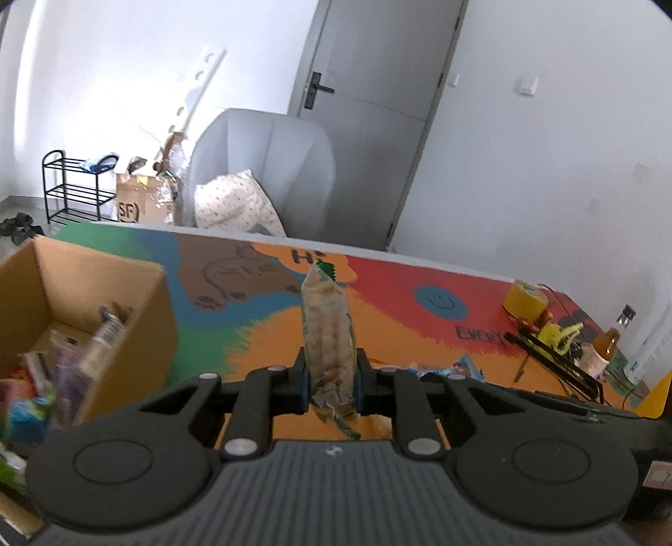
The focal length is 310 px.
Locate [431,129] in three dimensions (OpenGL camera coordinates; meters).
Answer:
(0.617, 0.945, -1.724)

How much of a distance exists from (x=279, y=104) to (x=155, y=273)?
1.73 m

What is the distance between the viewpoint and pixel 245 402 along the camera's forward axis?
0.08 metres

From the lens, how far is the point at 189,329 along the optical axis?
0.30 m

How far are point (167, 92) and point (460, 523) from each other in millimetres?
2061

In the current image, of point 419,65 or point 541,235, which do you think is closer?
point 541,235

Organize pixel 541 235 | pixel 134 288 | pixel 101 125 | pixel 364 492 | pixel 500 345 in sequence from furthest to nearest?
1. pixel 101 125
2. pixel 541 235
3. pixel 500 345
4. pixel 134 288
5. pixel 364 492

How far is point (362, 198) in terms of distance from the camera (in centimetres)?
199.3

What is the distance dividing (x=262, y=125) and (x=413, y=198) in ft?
4.08

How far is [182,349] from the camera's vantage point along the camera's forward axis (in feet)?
0.91

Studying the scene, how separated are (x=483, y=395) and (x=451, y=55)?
211.5 centimetres

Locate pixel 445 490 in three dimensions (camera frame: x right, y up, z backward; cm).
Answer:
(2.1, -3.8, -4.5)

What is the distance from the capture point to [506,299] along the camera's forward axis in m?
0.52

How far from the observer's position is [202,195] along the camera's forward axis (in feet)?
2.69

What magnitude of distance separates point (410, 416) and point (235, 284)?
1.130ft

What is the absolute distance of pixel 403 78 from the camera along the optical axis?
1.57m

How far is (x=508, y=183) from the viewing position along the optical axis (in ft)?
3.51

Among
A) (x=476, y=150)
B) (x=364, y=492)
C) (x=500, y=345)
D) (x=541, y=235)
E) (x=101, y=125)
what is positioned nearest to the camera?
(x=364, y=492)

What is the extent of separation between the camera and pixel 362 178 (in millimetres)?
1915

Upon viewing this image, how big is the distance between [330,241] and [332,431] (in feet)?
6.36

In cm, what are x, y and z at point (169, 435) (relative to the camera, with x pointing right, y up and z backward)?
(-3.8, -3.6, -5.9)

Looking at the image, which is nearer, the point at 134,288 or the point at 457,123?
the point at 134,288

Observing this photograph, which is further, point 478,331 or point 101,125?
point 101,125
